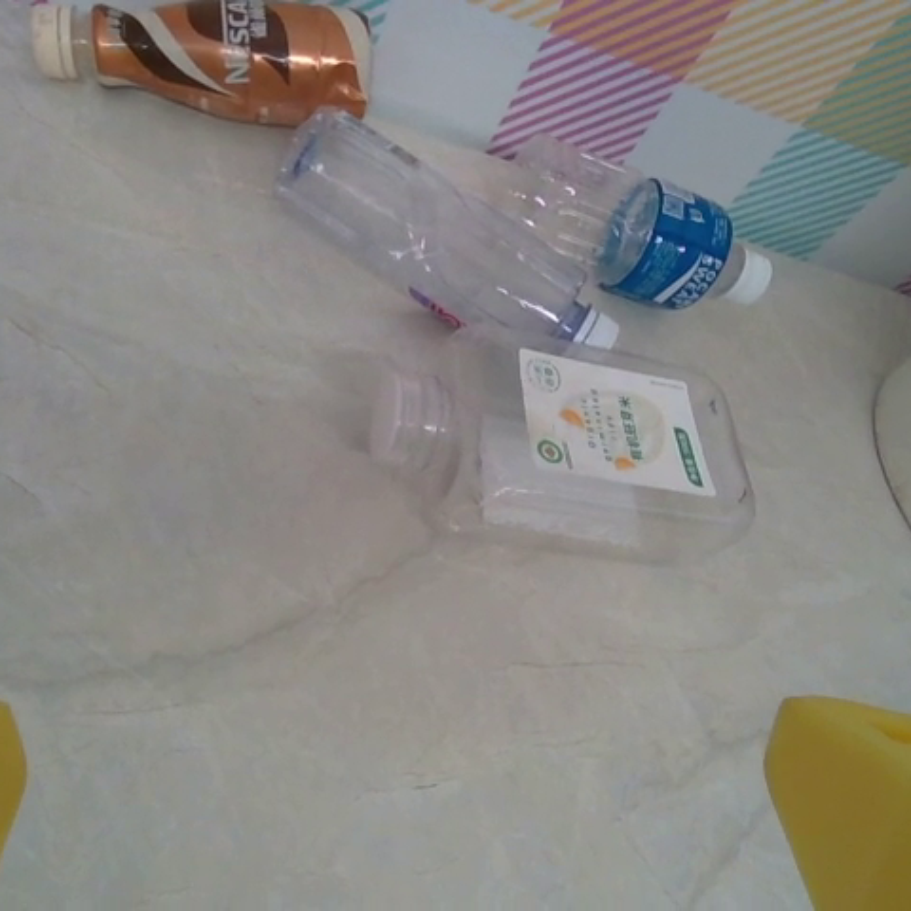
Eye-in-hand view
Operator: Whats the length of the blue-labelled bottle at (669, 245)
A: 15.9 centimeters
B: 37.5 centimeters
C: 24.4 centimeters
D: 57.7 centimeters
Robot: A: 15.9 centimeters
Operator: If you measured straight from the white label at (589, 458) to the brown-labelled bottle at (219, 57) with a ruler, what would you get?
A: 13.2 centimeters
B: 26.1 centimeters
C: 6.6 centimeters
D: 3.4 centimeters
Robot: B: 26.1 centimeters
Operator: Which sits in front relative to the camera, the white label at (589, 458) or the blue-labelled bottle at (669, 245)?
A: the white label
B: the blue-labelled bottle
Robot: A: the white label
